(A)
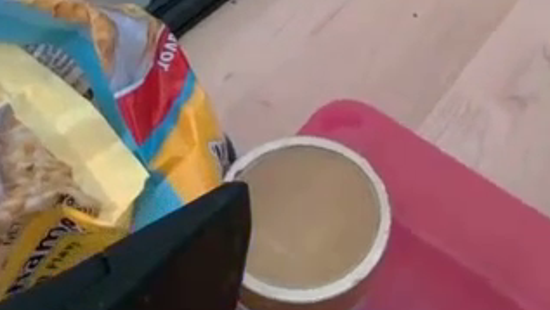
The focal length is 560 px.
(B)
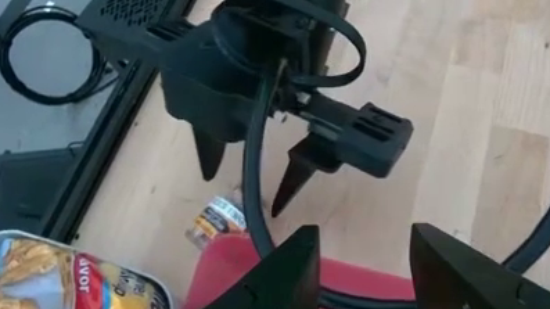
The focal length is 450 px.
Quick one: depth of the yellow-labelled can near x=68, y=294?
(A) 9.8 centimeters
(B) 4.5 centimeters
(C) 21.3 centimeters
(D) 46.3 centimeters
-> C
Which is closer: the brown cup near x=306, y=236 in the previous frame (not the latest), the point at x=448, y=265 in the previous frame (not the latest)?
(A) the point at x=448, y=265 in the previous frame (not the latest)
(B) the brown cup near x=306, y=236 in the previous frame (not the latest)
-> B
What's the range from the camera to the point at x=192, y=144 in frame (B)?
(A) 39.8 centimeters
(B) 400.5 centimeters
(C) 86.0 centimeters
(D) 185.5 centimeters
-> A
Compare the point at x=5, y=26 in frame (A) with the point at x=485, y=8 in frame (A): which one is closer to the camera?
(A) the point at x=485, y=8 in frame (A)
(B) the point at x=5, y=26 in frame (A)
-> B
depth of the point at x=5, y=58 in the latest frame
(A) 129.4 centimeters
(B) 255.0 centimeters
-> A
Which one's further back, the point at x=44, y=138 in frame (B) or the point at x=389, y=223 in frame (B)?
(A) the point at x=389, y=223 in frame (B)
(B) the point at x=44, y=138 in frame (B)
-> B
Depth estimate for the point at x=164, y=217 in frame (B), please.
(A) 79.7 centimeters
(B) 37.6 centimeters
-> B
